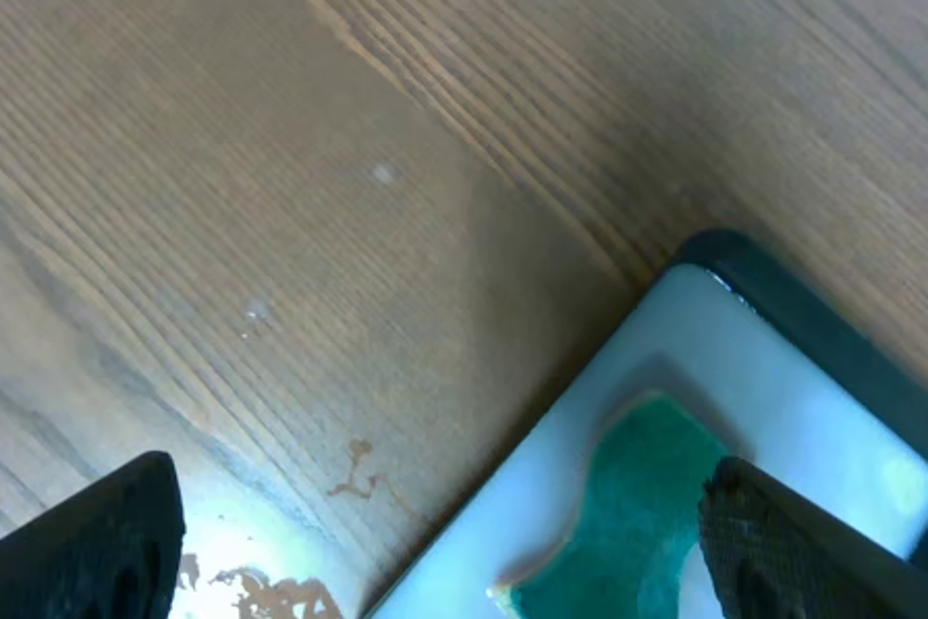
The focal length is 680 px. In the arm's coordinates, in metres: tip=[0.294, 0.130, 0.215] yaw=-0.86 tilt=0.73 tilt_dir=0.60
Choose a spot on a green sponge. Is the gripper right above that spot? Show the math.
Green sponge: pixel (607, 584)
Spot straight below the gripper: (394, 452)
Offset right in the image ≈ 0.095 m
Offset up in the image ≈ -0.057 m
Image right, in the arm's axes = (cos(yaw), sin(yaw)) = (cos(-0.86), sin(-0.86)) = (0.652, -0.758)
Image up, in the arm's axes = (-sin(yaw), cos(yaw)) = (0.758, 0.652)
Move = offset right * image right + offset up * image up = 0.095 * (0.652, -0.758) + (-0.057) * (0.758, 0.652) = (0.019, -0.109) m
Target = tip + move = (0.294, 0.130) + (0.019, -0.109) = (0.313, 0.021) m
Distance to move = sqrt(0.019^2 + (-0.109)^2) = 0.111 m
Lined up (within 0.02 m)? 0.111 >= 0.02, so no
